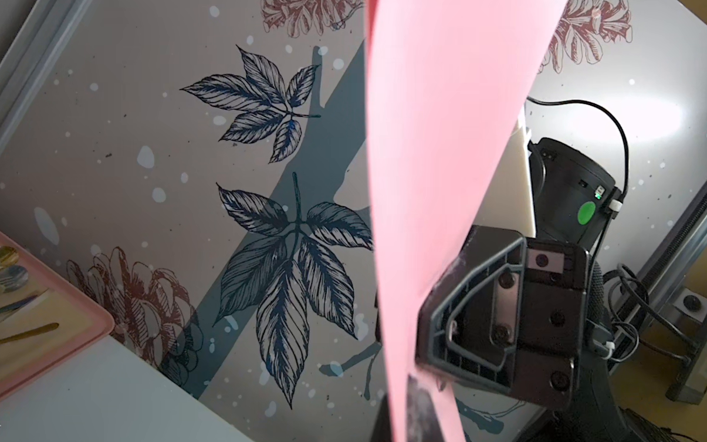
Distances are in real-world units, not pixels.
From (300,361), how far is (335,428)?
0.129m

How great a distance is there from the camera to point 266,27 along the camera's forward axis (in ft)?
2.087

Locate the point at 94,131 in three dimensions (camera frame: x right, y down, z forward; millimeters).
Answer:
(-420, -142, 701)

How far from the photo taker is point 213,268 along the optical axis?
0.714 m

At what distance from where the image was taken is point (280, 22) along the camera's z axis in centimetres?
63.2

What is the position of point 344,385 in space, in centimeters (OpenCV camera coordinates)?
(-0.9, 26.3, 72.2)

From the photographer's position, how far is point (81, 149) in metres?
0.709

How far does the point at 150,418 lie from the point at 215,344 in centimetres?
14.2

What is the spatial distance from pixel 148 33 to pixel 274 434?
0.666 metres

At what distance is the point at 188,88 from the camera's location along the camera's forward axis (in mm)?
668

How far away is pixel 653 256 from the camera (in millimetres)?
613

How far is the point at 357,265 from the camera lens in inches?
26.93

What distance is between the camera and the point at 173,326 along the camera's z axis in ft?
2.428

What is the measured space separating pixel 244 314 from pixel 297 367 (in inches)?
4.88

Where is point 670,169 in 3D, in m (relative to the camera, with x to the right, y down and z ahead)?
(0.525, -0.078, 0.588)

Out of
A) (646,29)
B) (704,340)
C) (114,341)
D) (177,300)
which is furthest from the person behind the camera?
(177,300)

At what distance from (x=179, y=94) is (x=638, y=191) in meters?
0.770

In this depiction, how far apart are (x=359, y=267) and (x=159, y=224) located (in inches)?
13.43

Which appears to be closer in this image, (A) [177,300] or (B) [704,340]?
(B) [704,340]

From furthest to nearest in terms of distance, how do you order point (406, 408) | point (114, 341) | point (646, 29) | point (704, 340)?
point (114, 341) > point (646, 29) > point (704, 340) > point (406, 408)

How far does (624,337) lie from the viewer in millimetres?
614

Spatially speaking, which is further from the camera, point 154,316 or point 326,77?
point 154,316
